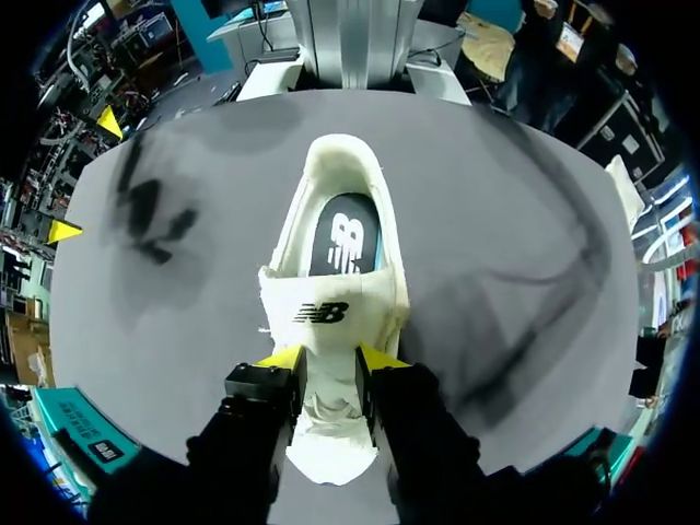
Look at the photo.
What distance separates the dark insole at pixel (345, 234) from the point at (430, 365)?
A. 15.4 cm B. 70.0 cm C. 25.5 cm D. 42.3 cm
A. 15.4 cm

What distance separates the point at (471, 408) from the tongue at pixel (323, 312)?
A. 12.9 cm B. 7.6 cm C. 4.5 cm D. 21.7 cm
D. 21.7 cm

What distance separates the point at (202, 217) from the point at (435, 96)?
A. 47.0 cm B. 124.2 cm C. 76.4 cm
C. 76.4 cm

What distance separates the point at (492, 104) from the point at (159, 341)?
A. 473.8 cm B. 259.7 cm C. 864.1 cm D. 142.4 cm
D. 142.4 cm

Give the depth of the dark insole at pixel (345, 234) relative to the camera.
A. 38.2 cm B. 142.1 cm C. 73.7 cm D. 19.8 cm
D. 19.8 cm

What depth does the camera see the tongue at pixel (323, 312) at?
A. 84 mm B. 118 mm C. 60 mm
B. 118 mm

